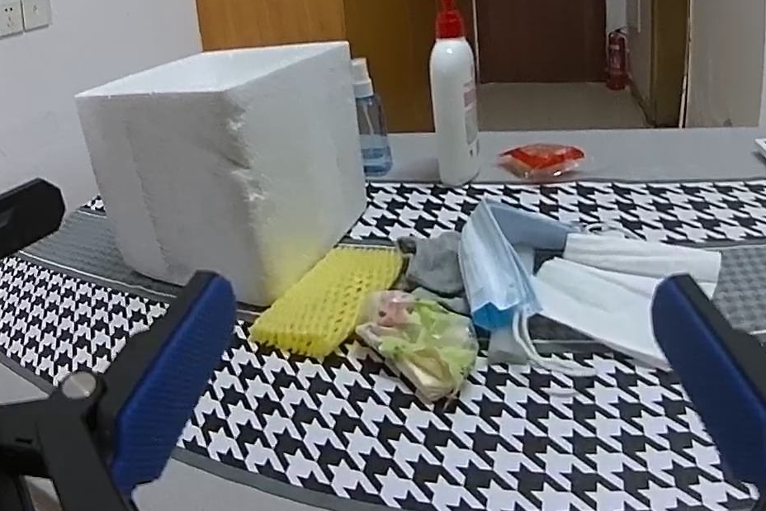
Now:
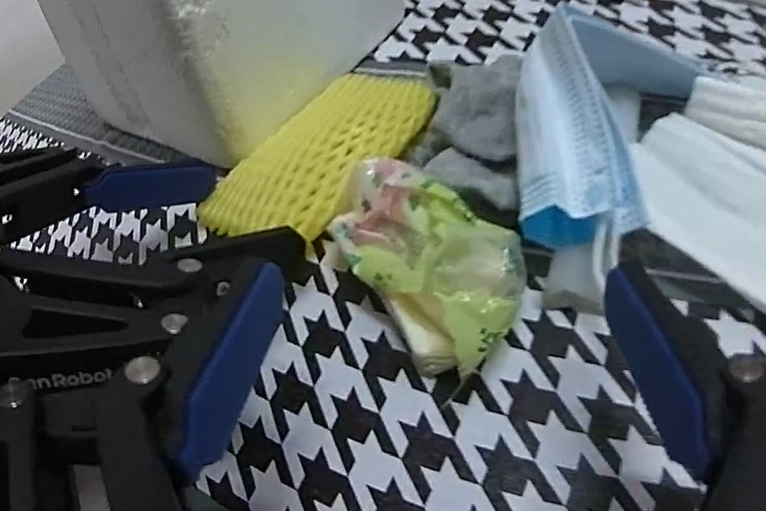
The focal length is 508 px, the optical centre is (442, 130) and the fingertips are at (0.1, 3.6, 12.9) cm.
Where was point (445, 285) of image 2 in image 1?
[438, 344]
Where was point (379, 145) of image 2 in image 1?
[375, 287]
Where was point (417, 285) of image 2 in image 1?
[422, 346]
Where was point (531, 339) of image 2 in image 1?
[485, 379]
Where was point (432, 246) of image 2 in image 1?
[425, 328]
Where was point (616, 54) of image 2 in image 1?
[518, 226]
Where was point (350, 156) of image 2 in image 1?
[359, 292]
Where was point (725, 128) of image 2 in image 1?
[588, 261]
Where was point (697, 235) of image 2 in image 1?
[573, 319]
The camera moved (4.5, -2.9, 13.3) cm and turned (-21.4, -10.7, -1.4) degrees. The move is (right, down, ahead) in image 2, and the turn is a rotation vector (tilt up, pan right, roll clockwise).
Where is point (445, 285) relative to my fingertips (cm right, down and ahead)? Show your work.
Match in image 1: (438, 344)
Lens distortion: too large to triangulate
Depth by eye: about 13.6 cm
Right of the camera: about 0.1 cm
Down from the camera: about 4.3 cm
Offset = (right, down, depth) - fingertips = (0.1, 4.3, 13.6) - (0.1, 3.6, 12.9) = (0.0, 0.7, 0.7) cm
Between the fingers? yes
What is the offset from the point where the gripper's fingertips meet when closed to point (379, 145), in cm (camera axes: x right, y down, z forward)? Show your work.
Match in image 1: (375, 287)
Lens distortion: small
With the camera's turn undone = (375, 287) rotated by (21.4, 10.7, 1.4) degrees = (471, 91)
Parallax in x = 471 - 379 = 92 px
Pixels from centre = 471 - 442 = 29 px
Depth = (focal length * move right - pixels from centre * move ahead) / parallax = (508 * 4.5 - 29 * 13.3) / 92 = (2286 - 385.7) / 92 = 1900.3 / 92 = 20.7 cm
Right of the camera = (x - centre x) * depth / focal length = (379 - 442) * 20.7 / 508 = -2.6 cm
Down from the camera = (y - centre y) * depth / focal length = (145 - 130) * 20.7 / 508 = 0.6 cm
Offset = (right, down, depth) - fingertips = (-2.6, 0.6, 20.7) - (0.1, 3.6, 12.9) = (-2.7, -3.0, 7.8) cm
Between the fingers? no
